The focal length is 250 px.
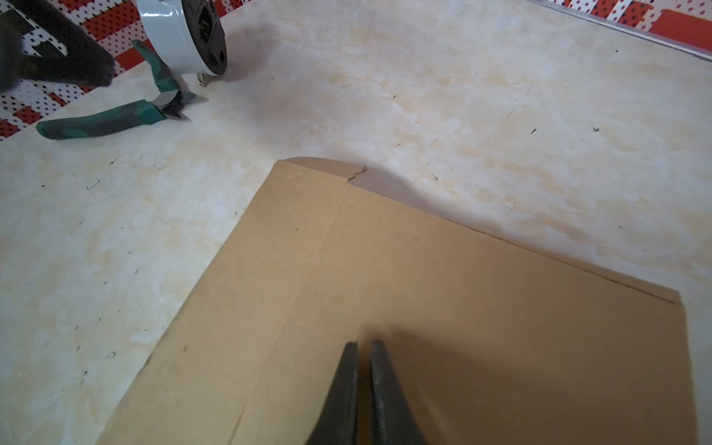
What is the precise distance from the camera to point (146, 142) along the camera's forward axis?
26.9cm

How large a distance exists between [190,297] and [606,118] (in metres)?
0.324

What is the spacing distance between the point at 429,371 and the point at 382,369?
1.08 inches

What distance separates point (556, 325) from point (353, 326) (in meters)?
0.082

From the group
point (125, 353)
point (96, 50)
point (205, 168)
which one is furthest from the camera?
point (205, 168)

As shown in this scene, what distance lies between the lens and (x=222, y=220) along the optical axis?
0.213 metres

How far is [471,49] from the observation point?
270mm

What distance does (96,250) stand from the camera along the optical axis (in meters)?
0.215

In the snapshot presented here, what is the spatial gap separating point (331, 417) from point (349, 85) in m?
0.273

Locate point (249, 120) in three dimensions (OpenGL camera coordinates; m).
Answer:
(-0.118, 0.096, -0.264)

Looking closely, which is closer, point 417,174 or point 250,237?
point 250,237

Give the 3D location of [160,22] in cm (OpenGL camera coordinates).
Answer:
(-19.0, 17.3, -23.6)

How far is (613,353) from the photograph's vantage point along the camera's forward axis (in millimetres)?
94

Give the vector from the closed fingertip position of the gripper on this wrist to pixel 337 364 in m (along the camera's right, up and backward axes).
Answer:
(-0.008, -0.004, -0.004)

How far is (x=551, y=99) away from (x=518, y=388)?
240 millimetres

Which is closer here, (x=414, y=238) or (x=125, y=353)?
(x=414, y=238)

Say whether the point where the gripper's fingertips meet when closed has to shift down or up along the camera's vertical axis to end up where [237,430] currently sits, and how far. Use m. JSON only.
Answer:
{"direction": "down", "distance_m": 0.022}

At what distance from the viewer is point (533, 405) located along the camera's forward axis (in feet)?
0.291

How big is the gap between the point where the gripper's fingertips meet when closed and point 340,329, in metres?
0.014

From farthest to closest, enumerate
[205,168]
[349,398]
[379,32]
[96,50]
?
[379,32] > [205,168] > [96,50] > [349,398]

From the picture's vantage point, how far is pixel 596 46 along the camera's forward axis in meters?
0.250

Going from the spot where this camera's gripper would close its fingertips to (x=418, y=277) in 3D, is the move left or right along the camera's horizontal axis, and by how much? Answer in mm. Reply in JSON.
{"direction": "right", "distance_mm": 27}

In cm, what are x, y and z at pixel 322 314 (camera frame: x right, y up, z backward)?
(-1.6, -3.9, -10.7)

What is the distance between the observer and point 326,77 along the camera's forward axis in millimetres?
280

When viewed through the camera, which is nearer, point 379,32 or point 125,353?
point 125,353

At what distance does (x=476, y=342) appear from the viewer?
9.8cm

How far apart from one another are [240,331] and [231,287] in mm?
20
